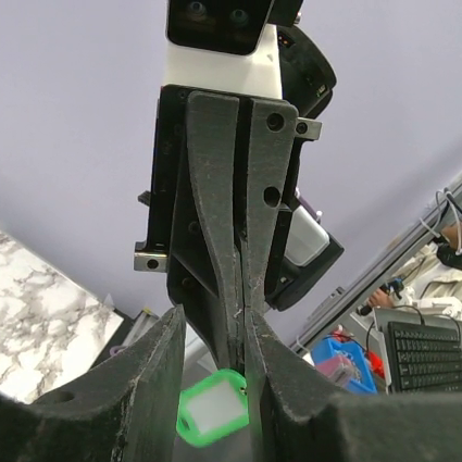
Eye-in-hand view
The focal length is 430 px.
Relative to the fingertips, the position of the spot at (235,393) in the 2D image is lower.
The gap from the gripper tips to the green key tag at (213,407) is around 3 centimeters.
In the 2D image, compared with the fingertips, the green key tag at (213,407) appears lower.
